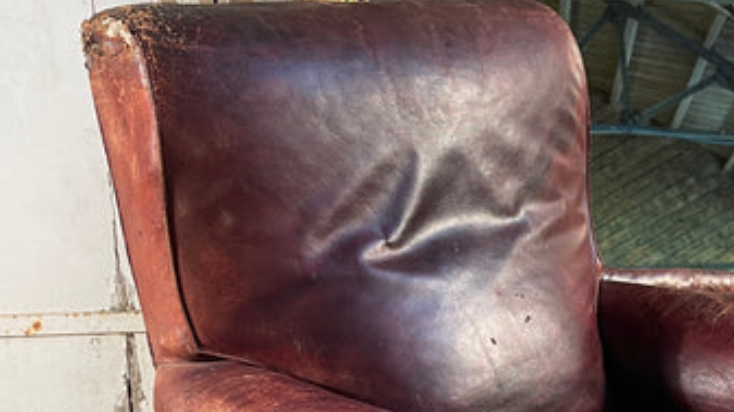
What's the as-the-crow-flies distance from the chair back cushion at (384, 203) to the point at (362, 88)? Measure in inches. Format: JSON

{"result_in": 4.7}

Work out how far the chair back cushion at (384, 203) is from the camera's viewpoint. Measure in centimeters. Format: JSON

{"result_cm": 162.0}

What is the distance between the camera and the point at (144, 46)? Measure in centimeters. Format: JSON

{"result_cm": 151.1}

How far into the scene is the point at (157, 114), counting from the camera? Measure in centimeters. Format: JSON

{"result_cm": 150.1}

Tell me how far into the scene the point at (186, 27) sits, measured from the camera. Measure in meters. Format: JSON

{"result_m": 1.541}

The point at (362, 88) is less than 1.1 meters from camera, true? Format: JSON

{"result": false}

